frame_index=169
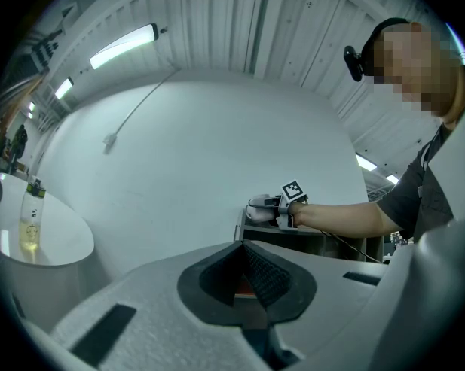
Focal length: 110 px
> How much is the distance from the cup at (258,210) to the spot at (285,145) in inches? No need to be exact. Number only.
19
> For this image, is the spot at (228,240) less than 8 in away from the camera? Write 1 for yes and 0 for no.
0
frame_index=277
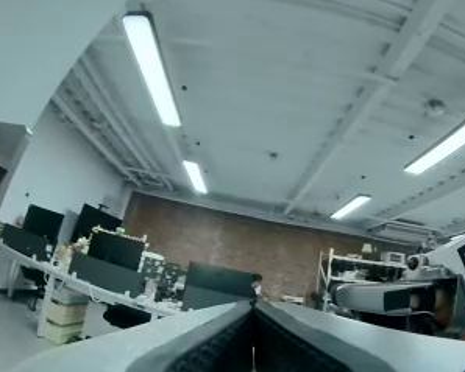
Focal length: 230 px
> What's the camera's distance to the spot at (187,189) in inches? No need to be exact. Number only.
196
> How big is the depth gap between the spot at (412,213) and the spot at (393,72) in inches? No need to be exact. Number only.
108
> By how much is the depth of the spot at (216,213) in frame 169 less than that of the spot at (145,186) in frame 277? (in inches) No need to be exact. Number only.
183
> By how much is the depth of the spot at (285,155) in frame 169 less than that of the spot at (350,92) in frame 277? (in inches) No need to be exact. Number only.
54
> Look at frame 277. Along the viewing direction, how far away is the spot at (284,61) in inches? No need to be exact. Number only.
74
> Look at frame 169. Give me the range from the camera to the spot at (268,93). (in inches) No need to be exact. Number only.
34
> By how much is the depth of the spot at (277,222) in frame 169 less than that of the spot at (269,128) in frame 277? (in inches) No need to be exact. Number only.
99
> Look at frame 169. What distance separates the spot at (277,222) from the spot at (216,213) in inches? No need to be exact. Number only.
10
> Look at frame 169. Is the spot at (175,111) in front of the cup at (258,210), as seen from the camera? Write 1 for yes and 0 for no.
0
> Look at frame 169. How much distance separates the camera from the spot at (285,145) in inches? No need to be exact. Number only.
25
